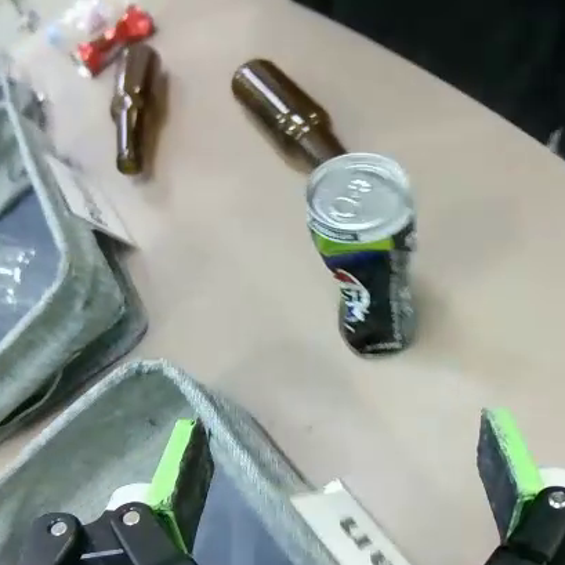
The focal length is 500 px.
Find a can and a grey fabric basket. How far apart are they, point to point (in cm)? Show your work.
Can: at (361, 207), depth ~ 24.3 cm
Grey fabric basket: at (102, 446), depth ~ 30.4 cm
Difference in the image plane ~ 22.2 cm
Depth difference = 30.4 - 24.3 = 6.1 cm
Straight-line distance = sqrt(difference in the image plane**2 + depth difference**2) = sqrt(22.2**2 + 6.1**2) = 23.0 cm
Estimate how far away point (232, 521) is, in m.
0.295
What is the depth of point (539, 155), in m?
0.402
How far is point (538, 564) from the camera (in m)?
0.078
